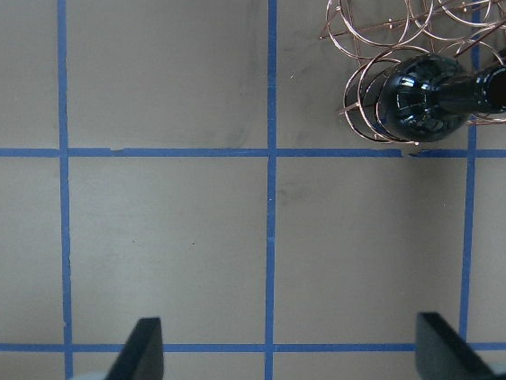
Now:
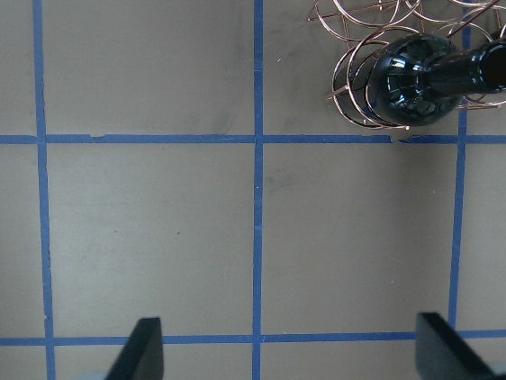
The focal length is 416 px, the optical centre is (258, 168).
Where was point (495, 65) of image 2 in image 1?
[498, 87]
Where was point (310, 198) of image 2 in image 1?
[321, 210]
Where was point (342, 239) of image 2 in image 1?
[353, 250]
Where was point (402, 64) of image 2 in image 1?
[410, 83]
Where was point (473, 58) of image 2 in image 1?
[477, 80]
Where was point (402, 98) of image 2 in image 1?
[410, 115]
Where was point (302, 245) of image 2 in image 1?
[314, 256]
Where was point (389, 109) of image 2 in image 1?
[398, 125]
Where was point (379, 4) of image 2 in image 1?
[389, 23]
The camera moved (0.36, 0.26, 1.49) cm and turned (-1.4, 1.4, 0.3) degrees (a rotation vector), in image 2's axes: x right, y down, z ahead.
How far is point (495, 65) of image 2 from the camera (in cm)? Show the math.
Same point in image 1: (498, 87)
Lens distortion: small
With the camera's turn undone = (498, 87) rotated by (1.4, -1.4, -0.3) degrees = (485, 76)
Disparity in y = 76 − 65 = 11 px
Pixels from centre = 76 − 168 = -92 px
Depth = (focal length × move down − pixels from centre × move ahead) ÷ disparity = (416 × 0.26 − (-92) × 1.49) ÷ 11 = (108.16 − (-137.08)) ÷ 11 = 245.24 ÷ 11 = 22.3 cm
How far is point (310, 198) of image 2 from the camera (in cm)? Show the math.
Same point in image 1: (321, 210)
Lens distortion: small
With the camera's turn undone = (321, 210) rotated by (1.4, -1.4, -0.3) degrees = (311, 199)
Disparity in x = 311 − 310 = 1 px, too small to triangulate
Depth by eye ≈ 48.5 cm
